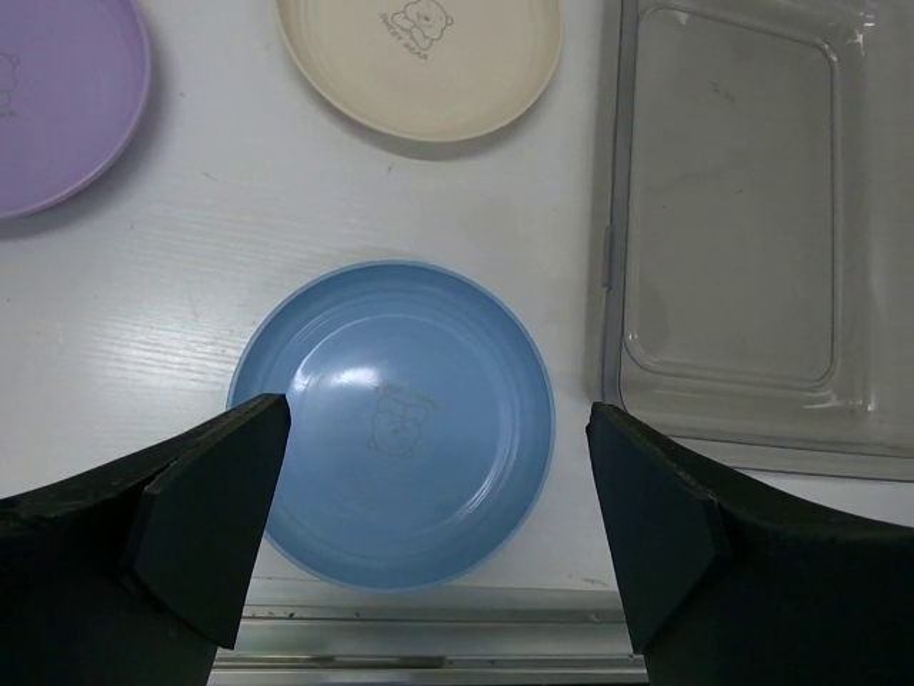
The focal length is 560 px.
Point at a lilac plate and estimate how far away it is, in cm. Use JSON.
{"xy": [74, 56], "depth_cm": 34.1}
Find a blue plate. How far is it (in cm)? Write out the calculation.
Position in the image: (414, 382)
Opposite edges: (352, 267), (443, 580)
Apparent size = √((443 - 352)² + (580 - 267)²) = 326 px
Actual size ≈ 19.8 cm
Depth = focal length · actual size / apparent size = 560 · 19.8 / 326 = 34.0 cm
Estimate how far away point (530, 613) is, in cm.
37.0
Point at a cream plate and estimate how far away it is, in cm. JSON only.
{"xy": [423, 70], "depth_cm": 39.1}
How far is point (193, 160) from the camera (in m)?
0.353
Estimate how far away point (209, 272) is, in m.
0.348
